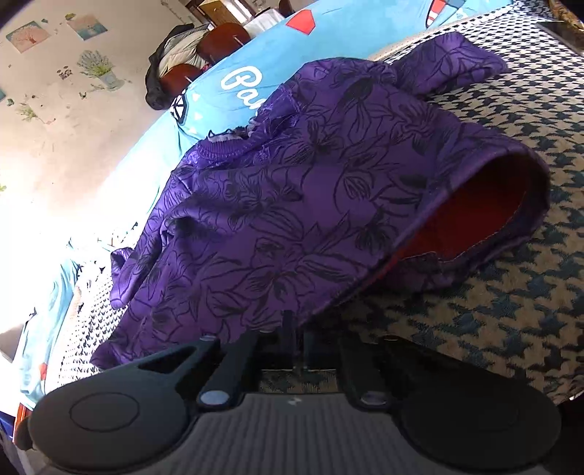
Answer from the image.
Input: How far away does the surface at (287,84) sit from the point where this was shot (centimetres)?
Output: 39.0 centimetres
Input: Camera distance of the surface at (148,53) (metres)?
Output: 1.603 metres
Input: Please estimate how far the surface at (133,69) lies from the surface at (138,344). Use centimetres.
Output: 222.6 centimetres
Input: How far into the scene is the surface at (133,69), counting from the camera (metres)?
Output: 1.479 metres
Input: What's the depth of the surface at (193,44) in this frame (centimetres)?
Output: 129.0 centimetres
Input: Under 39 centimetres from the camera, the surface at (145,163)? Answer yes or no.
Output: no
